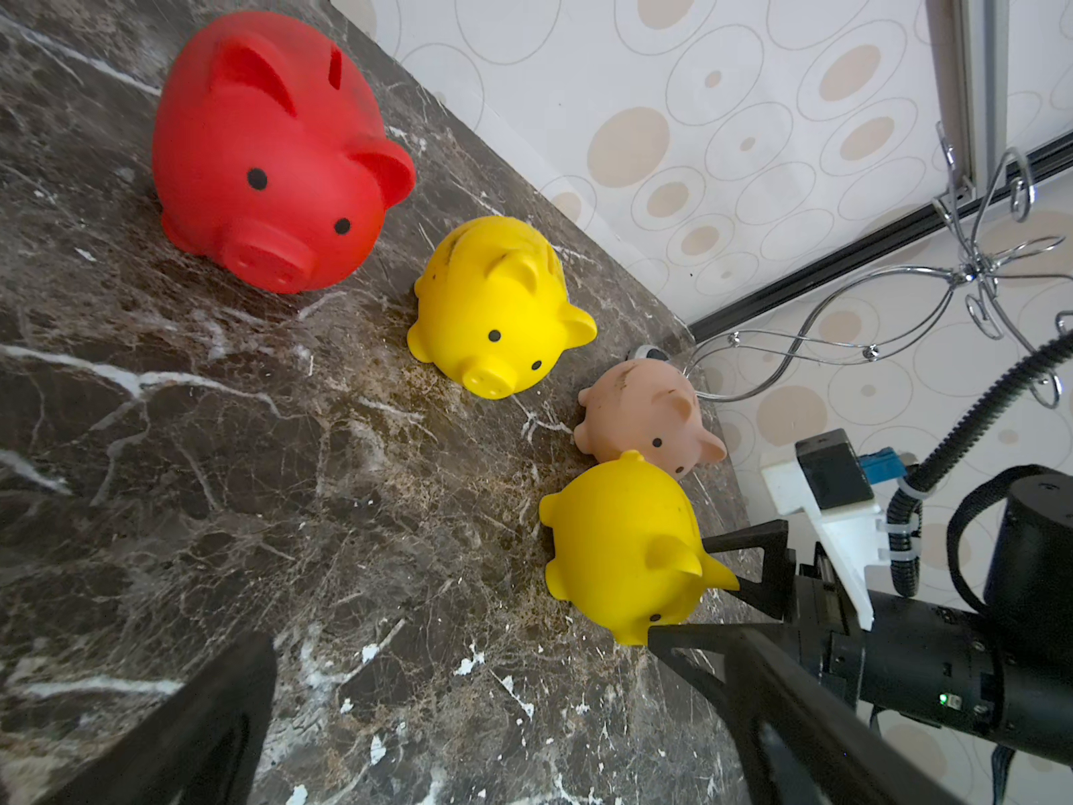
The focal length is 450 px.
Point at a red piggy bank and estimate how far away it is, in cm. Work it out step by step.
Position in the image: (280, 172)
Opposite edges: (223, 265), (334, 43)
Apparent span = sqrt((334 - 223)**2 + (265 - 43)**2) = 248 px
True span ~ 10.6 cm
Distance from the camera = focal length * true span / apparent span = 450 * 10.6 / 248 = 19.2 cm
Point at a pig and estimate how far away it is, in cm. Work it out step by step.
Position in the image: (499, 323)
Opposite edges: (439, 245), (542, 378)
Apparent span = sqrt((542 - 439)**2 + (378 - 245)**2) = 168 px
True span ~ 10.3 cm
Distance from the camera = focal length * true span / apparent span = 450 * 10.3 / 168 = 27.6 cm
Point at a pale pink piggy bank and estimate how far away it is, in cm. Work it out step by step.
Position in the image: (642, 400)
Opposite edges: (592, 454), (696, 397)
Apparent span = sqrt((696 - 592)**2 + (454 - 397)**2) = 119 px
True span ~ 9.9 cm
Distance from the camera = focal length * true span / apparent span = 450 * 9.9 / 119 = 37.4 cm
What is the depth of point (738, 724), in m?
0.091
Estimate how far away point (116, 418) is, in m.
0.185
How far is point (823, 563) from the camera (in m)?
0.288
